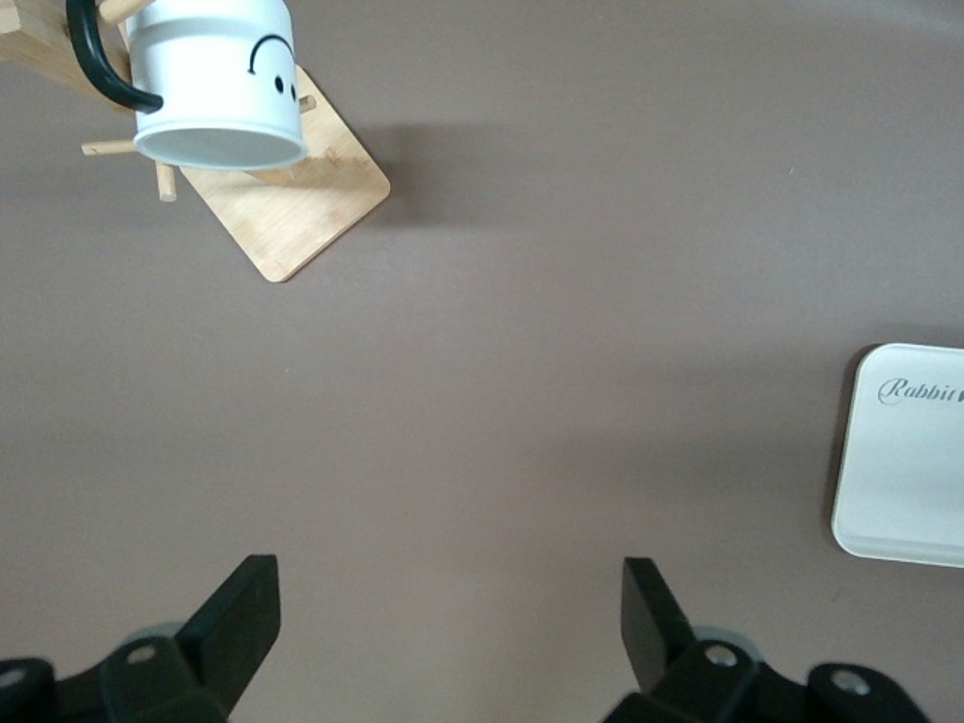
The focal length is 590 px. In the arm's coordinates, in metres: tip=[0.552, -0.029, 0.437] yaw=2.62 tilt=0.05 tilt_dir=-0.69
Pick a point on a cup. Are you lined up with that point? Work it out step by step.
Cup: pixel (213, 83)
Going straight down, the gripper lands at: (500, 394)
Offset right in the picture ≈ -0.135 m
Offset up in the picture ≈ 0.199 m
Picture right, in the arm's axes = (cos(yaw), sin(yaw)) = (cos(2.62), sin(2.62)) = (-0.867, 0.498)
Picture up, in the arm's axes = (-sin(yaw), cos(yaw)) = (-0.498, -0.867)
Move = offset right * picture right + offset up * picture up = -0.135 * (-0.867, 0.498) + 0.199 * (-0.498, -0.867) = (0.018, -0.240) m
Target = tip + move = (0.552, -0.029) + (0.018, -0.240) = (0.570, -0.269) m
Distance to move = sqrt(0.018^2 + (-0.240)^2) = 0.241 m
Lined up (within 0.02 m)? 0.241 >= 0.02, so no
